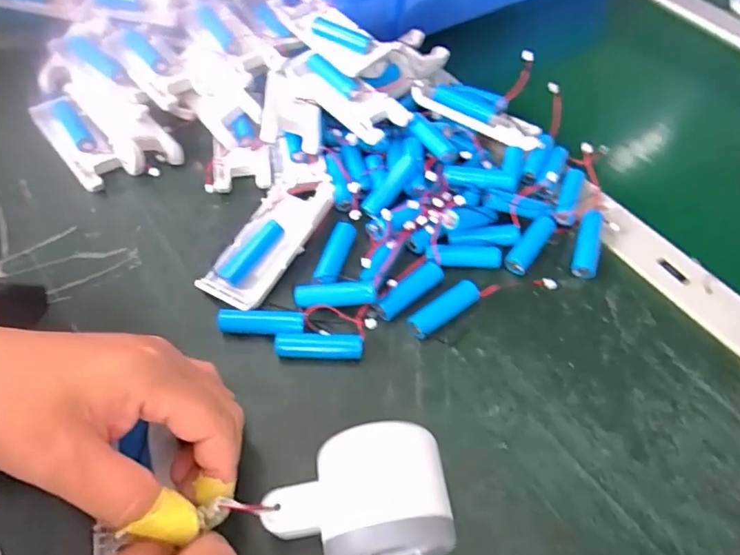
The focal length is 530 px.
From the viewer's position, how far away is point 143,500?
0.215 m

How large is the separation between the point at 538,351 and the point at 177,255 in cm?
24.6

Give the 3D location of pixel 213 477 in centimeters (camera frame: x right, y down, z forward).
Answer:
(-7.0, 9.0, 24.1)

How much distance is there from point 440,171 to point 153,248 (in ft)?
0.674

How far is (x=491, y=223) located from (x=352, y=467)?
201mm

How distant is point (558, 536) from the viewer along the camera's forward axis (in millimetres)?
264

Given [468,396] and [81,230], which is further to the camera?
[81,230]

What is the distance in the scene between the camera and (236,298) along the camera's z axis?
0.334m

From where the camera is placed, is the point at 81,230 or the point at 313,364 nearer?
the point at 313,364

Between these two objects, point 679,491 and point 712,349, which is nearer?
point 679,491

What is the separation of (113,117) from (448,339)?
0.981ft

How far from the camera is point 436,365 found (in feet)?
1.057

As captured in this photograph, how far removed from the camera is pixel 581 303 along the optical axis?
1.146 feet

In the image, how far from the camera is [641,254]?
1.216 feet

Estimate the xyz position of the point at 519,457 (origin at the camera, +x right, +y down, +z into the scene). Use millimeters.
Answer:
(84, 101, 290)

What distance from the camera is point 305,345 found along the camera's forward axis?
31.8cm

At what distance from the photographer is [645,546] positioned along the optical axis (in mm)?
261

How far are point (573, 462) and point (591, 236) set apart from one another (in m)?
0.163

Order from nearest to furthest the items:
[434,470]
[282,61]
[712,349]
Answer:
[434,470] → [712,349] → [282,61]

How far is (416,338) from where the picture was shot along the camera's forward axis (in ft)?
1.090

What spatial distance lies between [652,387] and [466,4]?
1.285 ft

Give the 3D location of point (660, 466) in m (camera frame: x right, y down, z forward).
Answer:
(0.165, 0.107, 0.286)

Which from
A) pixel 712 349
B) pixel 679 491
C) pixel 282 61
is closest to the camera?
pixel 679 491
